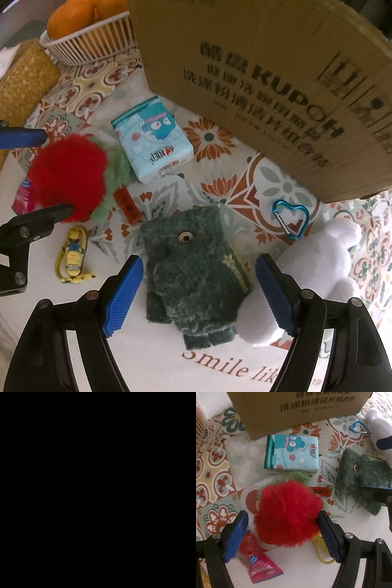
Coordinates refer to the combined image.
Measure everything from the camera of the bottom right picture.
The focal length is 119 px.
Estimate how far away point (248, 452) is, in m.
0.181
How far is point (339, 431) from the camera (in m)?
0.183
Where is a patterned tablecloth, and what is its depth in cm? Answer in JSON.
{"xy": [211, 470], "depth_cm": 18.0}
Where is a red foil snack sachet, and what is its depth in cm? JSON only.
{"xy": [260, 564], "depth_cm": 12.0}
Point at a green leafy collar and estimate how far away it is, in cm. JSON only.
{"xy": [301, 477], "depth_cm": 14.6}
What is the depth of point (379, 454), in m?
0.170
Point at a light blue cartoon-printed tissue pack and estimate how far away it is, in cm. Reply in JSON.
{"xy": [292, 455], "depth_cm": 14.7}
